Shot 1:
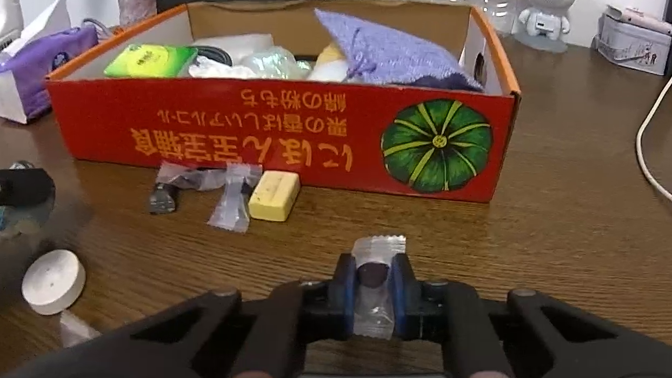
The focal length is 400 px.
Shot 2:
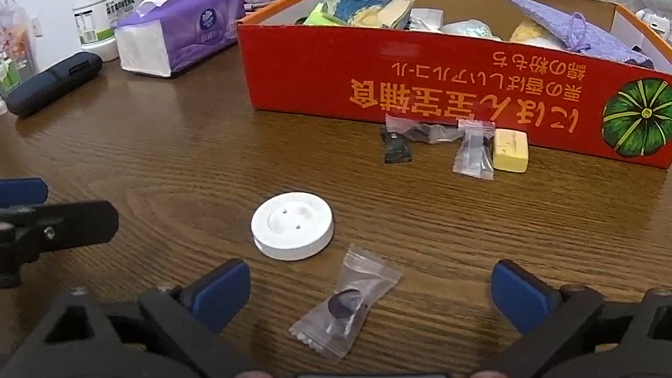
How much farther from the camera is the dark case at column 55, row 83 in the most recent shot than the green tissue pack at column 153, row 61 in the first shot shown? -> 9.7 cm
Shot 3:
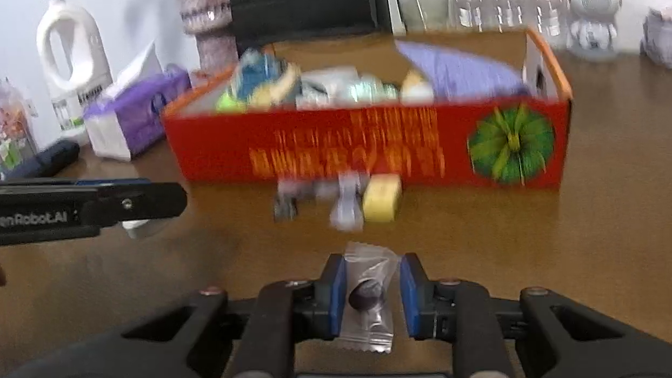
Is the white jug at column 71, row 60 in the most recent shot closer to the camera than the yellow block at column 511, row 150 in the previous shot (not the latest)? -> No
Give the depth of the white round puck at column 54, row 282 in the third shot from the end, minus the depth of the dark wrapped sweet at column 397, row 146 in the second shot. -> -9.3 cm
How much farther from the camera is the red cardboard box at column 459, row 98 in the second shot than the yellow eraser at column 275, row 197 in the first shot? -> 3.7 cm
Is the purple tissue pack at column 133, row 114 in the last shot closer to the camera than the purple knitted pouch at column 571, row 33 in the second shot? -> No
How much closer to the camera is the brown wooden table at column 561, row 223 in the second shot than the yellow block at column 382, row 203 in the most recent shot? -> 6.8 cm
